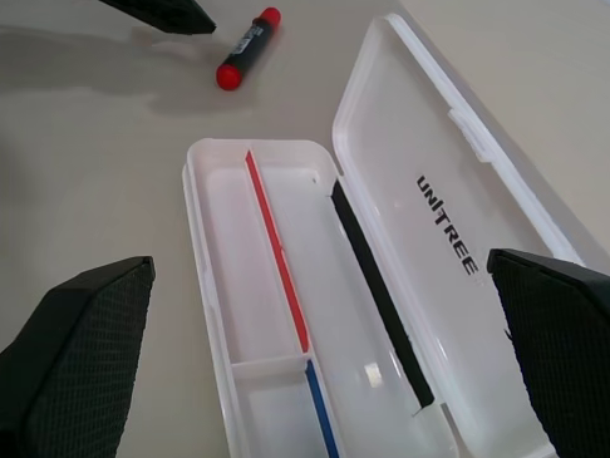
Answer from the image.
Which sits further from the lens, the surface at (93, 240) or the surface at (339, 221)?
The surface at (339, 221).

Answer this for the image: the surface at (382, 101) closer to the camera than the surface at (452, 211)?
No.

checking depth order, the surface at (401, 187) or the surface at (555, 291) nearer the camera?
The surface at (555, 291).

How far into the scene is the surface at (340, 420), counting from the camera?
207 mm.

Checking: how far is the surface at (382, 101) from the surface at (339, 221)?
70 mm.

